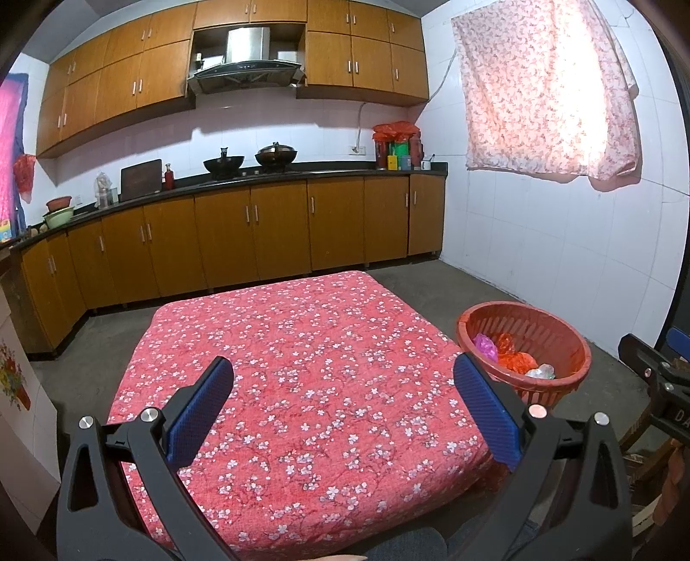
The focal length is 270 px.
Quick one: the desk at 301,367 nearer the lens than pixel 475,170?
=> yes
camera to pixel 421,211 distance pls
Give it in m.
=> It's roughly 2.025 m from the lens.
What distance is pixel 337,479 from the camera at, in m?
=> The camera is 0.197 m from pixel 337,479.
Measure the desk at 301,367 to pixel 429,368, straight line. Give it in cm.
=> That's roughly 18.0 cm.
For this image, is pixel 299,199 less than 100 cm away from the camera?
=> no
